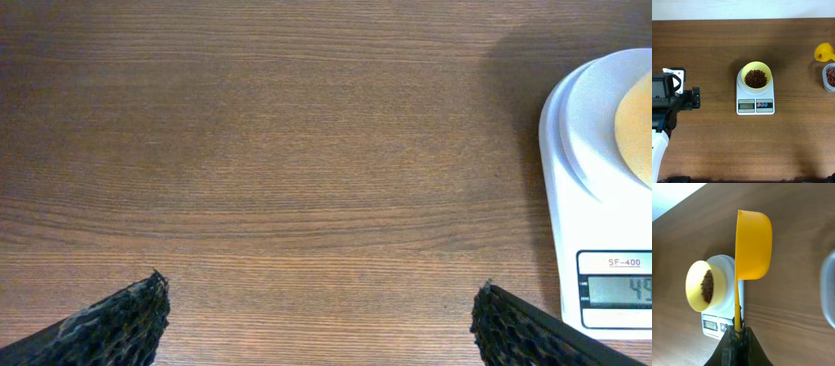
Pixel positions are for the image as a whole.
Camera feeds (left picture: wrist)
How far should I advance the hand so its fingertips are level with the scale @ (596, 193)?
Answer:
5.6 inches forward.
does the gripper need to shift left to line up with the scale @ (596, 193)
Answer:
nope
